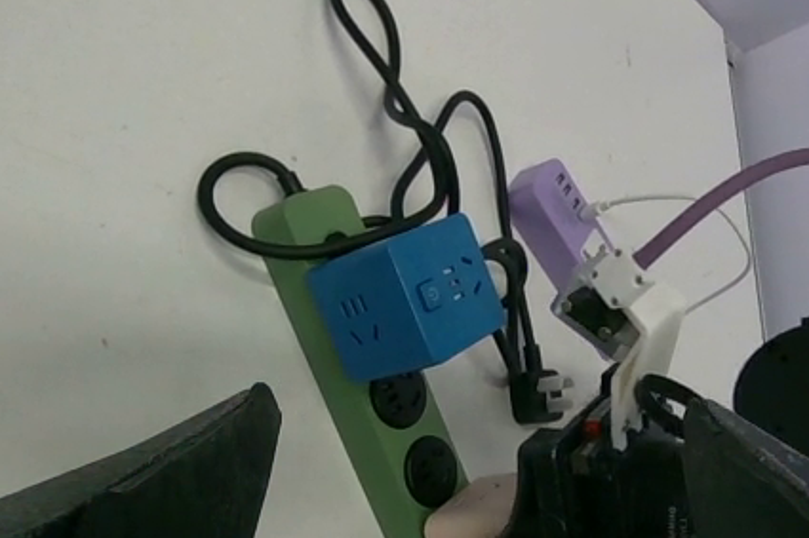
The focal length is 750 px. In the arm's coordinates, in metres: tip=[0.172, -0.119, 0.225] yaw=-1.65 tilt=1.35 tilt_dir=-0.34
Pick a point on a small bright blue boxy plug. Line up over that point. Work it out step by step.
Small bright blue boxy plug: at (410, 299)
Spot straight below the gripper: (58, 487)
Gap right in the image ≈ 0.092 m
Gap up in the image ≈ 0.084 m
Image right, in the arm's axes = (cos(yaw), sin(yaw)) = (cos(-1.65), sin(-1.65)) = (-0.079, -0.997)
Image up, in the arm's axes = (-sin(yaw), cos(yaw)) = (0.997, -0.079)
Move = gap right × image right + gap up × image up = 0.092 × (-0.079, -0.997) + 0.084 × (0.997, -0.079) = (0.076, -0.098) m
Target = tip + move = (0.172, -0.119) + (0.076, -0.098) = (0.248, -0.217) m
Distance to move = √(0.076² + (-0.098)²) = 0.124 m
Lined up to begin with (within 0.02 m)? 0.124 ≥ 0.02, so no
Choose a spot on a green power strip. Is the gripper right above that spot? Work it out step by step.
Green power strip: at (309, 217)
Spot straight below the gripper: (58, 487)
Gap right in the image ≈ 0.075 m
Gap up in the image ≈ 0.134 m
Image right, in the arm's axes = (cos(yaw), sin(yaw)) = (cos(-1.65), sin(-1.65)) = (-0.079, -0.997)
Image up, in the arm's axes = (-sin(yaw), cos(yaw)) = (0.997, -0.079)
Move = gap right × image right + gap up × image up = 0.075 × (-0.079, -0.997) + 0.134 × (0.997, -0.079) = (0.128, -0.085) m
Target = tip + move = (0.172, -0.119) + (0.128, -0.085) = (0.300, -0.204) m
Distance to move = √(0.128² + (-0.085)²) = 0.154 m
Lined up (within 0.02 m)? 0.154 ≥ 0.02, so no
